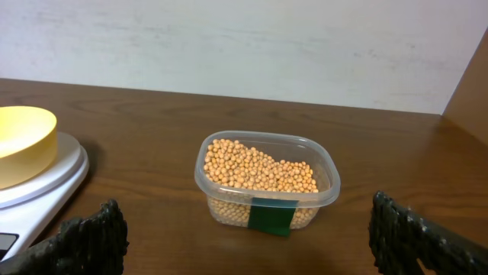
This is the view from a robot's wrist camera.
Quick check: fingertips to the pale yellow bowl at (27, 122), along the approach axis, how far?
Answer: 214 mm
Check: the pale yellow bowl at (27, 122) lies to the left of the end effector?
Answer: yes
Give me the depth of the white scale at (33, 199).
Answer: 268 mm
